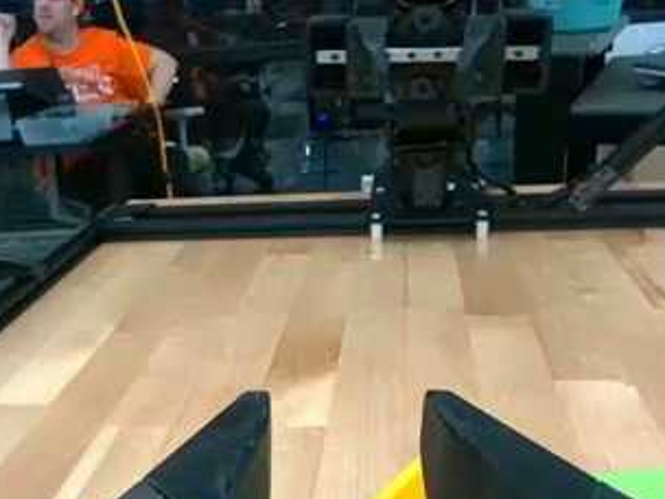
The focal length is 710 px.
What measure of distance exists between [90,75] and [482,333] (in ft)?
7.923

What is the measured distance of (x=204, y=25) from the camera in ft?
11.600

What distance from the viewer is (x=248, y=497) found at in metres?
0.075

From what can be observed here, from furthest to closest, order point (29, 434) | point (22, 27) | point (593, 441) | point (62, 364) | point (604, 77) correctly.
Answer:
point (22, 27) → point (604, 77) → point (62, 364) → point (29, 434) → point (593, 441)

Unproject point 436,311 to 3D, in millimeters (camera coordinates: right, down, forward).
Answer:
(82, 51, 575)

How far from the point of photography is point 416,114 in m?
0.700

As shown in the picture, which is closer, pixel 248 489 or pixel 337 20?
pixel 248 489

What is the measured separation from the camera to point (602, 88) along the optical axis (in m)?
1.142

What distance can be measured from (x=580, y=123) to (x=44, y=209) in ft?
10.916

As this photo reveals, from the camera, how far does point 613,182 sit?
73.4 centimetres

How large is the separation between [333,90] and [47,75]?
6.752ft

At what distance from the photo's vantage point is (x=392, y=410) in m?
0.438

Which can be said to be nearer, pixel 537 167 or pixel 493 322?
pixel 493 322

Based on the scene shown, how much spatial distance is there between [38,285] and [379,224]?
34.7 centimetres

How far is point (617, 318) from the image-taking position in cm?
54.5

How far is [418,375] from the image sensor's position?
1.571ft

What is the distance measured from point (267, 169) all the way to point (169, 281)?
9.918 ft

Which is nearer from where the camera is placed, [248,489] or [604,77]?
[248,489]

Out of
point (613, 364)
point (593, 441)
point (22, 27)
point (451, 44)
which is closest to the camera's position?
point (593, 441)

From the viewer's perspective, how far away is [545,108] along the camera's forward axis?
109.2cm

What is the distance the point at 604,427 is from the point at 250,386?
221 millimetres

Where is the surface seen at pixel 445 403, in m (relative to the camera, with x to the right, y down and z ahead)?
(0.016, 0.022, 0.101)

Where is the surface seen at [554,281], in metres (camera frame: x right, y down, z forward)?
(0.189, 0.028, 0.622)
